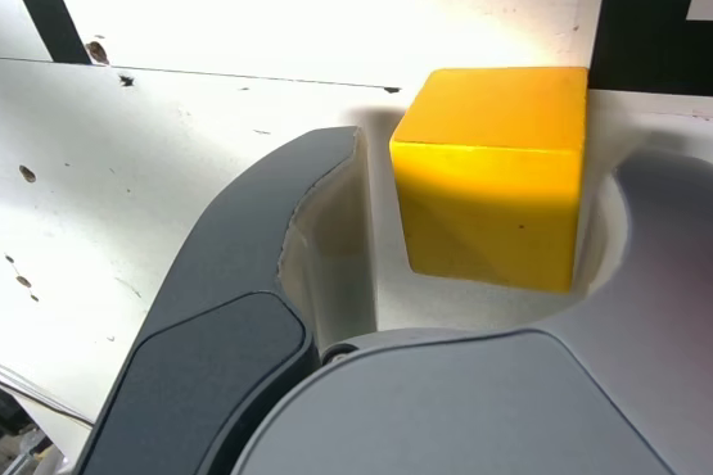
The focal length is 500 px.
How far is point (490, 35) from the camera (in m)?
0.129
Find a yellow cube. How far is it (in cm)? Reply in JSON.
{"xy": [487, 144], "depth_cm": 10.1}
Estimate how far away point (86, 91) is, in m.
0.195
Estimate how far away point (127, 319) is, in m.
0.302
